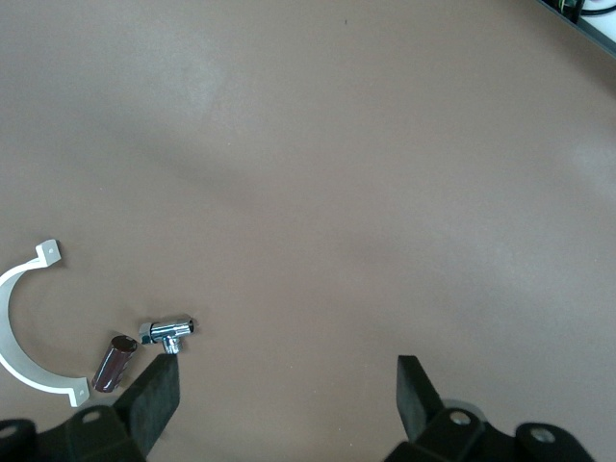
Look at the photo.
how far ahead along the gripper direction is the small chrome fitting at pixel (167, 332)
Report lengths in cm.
The forward offset of the small chrome fitting at pixel (167, 332) from the gripper's fingertips along the tool axis is 25 cm.

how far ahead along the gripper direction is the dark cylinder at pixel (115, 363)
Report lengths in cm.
The forward offset of the dark cylinder at pixel (115, 363) from the gripper's fingertips along the tool axis is 25 cm.

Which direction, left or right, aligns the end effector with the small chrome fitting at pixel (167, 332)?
From the hand's current position, the small chrome fitting at pixel (167, 332) is to the left.

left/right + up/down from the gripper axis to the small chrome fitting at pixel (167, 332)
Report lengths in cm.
To center the small chrome fitting at pixel (167, 332) on the tool axis, the gripper moves 15 cm left and 7 cm down.

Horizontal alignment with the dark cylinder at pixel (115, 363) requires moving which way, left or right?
From the hand's current position, the dark cylinder at pixel (115, 363) is to the left.

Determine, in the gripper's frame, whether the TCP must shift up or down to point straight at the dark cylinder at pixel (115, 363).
For pointing at the dark cylinder at pixel (115, 363), the required vertical shift in the tool frame is down.

